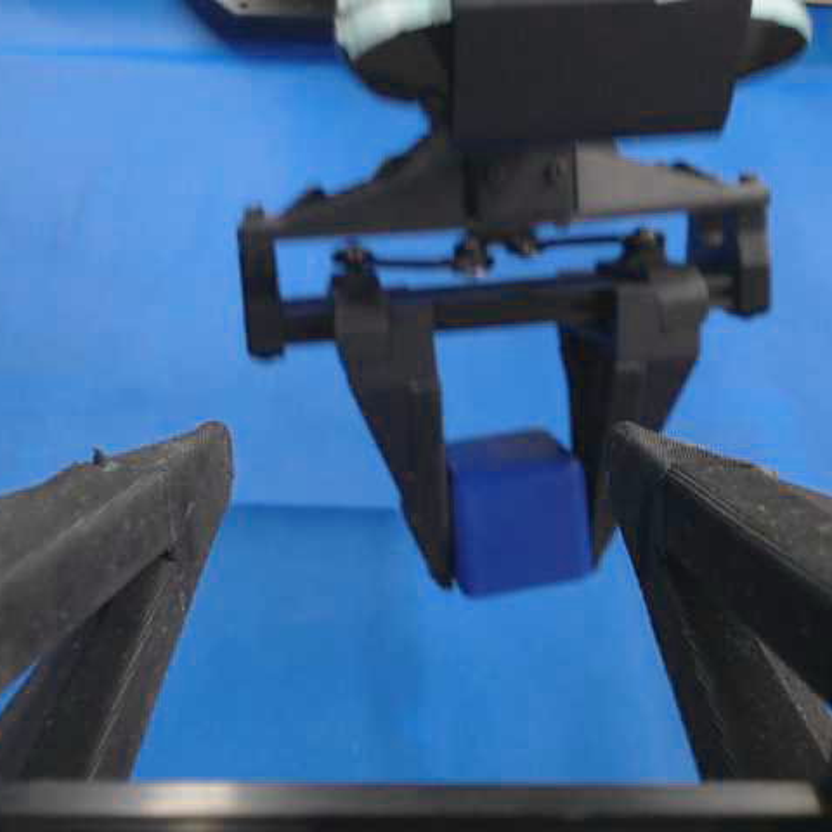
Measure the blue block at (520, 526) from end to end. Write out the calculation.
Real size ≈ 4.3 cm
Opposite edges: (512, 434), (526, 586)
Size in the image = √((526 − 512)² + (586 − 434)²) = 153 px
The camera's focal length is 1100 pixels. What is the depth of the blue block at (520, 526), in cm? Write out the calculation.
Distance from the camera = focal length × real size / size in the image = 1100 × 4.3 / 153 = 30.9 cm
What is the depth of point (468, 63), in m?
0.219
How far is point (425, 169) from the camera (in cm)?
26.8
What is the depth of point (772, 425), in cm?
46.4
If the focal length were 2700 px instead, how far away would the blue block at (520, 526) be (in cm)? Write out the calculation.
Distance from the camera = focal length × real size / size in the image = 2700 × 4.3 / 153 = 75.9 cm
